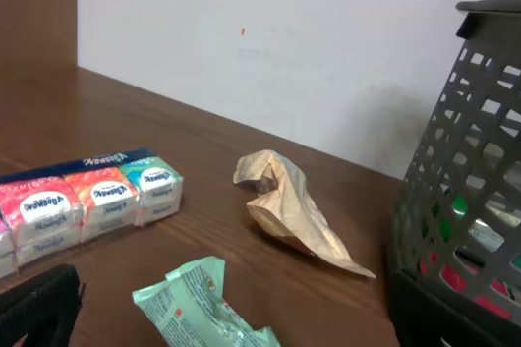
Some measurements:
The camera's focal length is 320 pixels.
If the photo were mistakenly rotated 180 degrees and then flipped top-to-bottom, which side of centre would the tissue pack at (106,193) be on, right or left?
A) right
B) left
A)
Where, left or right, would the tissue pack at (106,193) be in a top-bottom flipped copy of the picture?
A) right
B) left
B)
